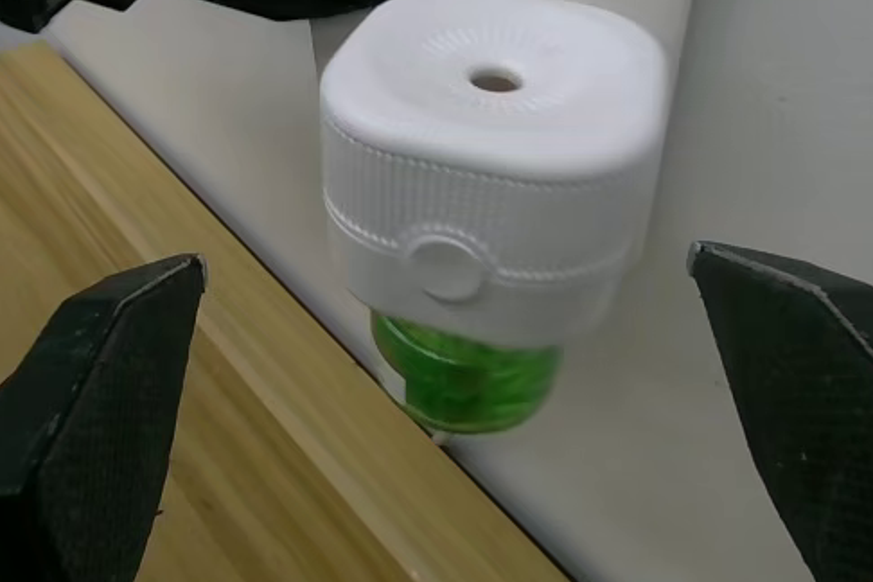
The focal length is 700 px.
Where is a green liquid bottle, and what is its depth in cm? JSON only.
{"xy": [464, 376], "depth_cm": 14.5}
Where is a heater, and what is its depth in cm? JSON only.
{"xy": [489, 175], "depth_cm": 10.3}
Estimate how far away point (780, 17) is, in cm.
15.5
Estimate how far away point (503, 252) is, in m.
0.109
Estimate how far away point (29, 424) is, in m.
0.061
